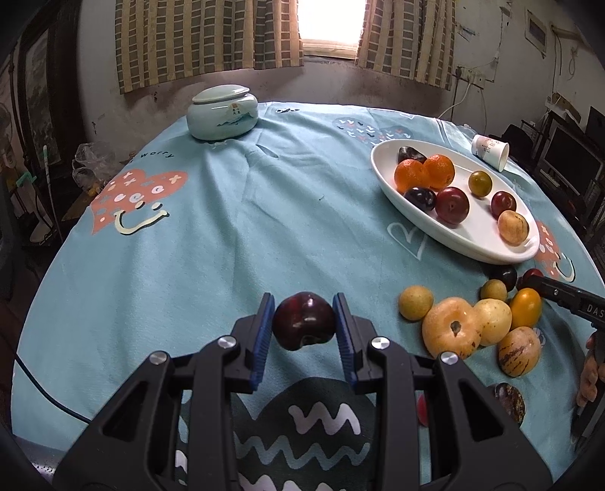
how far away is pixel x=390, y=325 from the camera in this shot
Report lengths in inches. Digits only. 5.8
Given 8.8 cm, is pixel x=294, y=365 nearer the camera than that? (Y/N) N
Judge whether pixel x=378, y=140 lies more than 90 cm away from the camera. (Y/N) N
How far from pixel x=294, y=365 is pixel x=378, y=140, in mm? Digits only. 394
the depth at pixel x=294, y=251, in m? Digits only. 0.192
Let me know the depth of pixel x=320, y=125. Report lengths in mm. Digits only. 399
